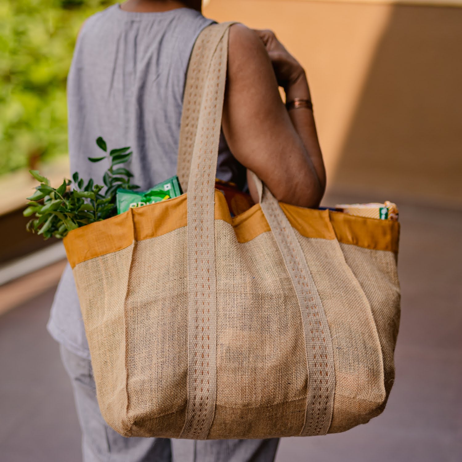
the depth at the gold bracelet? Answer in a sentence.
The distance from the camera to the gold bracelet comes out to 4.2 ft.
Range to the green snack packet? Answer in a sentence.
Looking through the camera, the green snack packet is about 4.0 ft away.
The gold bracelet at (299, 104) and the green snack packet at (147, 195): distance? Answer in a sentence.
The distance of the gold bracelet at (299, 104) from the green snack packet at (147, 195) is about 1.0 ft.
